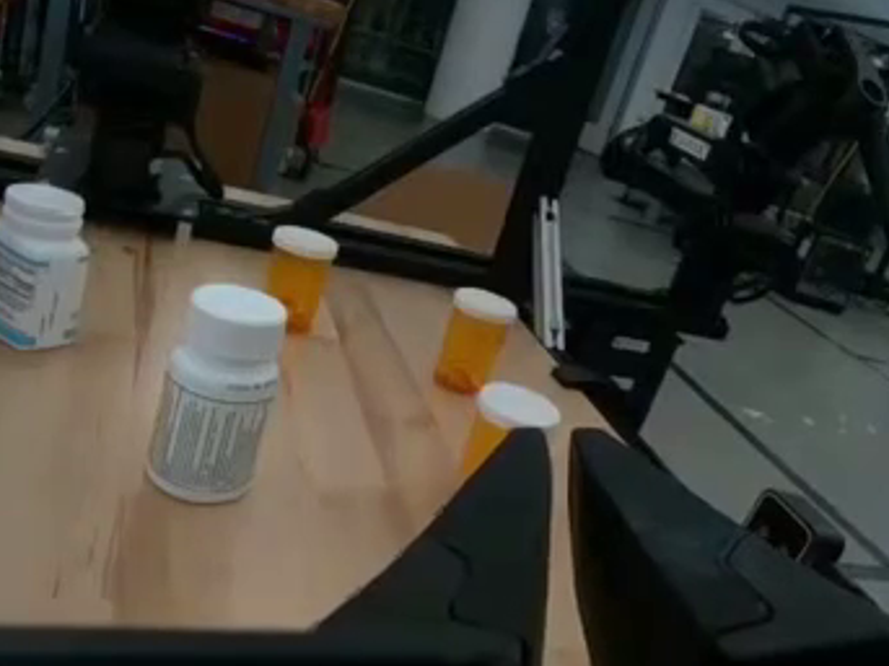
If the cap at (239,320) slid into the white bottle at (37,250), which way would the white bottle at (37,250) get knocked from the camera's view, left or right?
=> left
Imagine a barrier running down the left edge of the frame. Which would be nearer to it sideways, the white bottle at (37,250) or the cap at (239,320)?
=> the white bottle
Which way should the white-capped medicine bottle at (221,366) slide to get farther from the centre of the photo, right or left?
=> left
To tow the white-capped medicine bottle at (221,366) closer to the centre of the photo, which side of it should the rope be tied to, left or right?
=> right
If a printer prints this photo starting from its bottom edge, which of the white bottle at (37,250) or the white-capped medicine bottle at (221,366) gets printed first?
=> the white-capped medicine bottle
